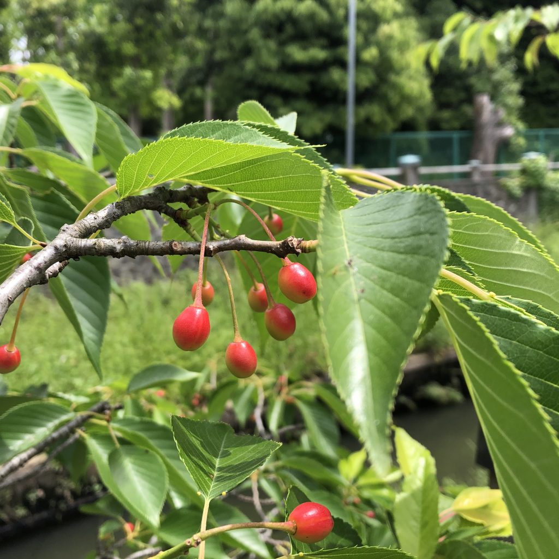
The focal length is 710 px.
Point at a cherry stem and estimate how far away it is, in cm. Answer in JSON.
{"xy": [202, 260], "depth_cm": 18.9}
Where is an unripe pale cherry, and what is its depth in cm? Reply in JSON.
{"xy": [297, 283], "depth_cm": 19.2}
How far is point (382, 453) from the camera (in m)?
0.139
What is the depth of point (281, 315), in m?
0.213
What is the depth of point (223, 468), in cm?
20.8
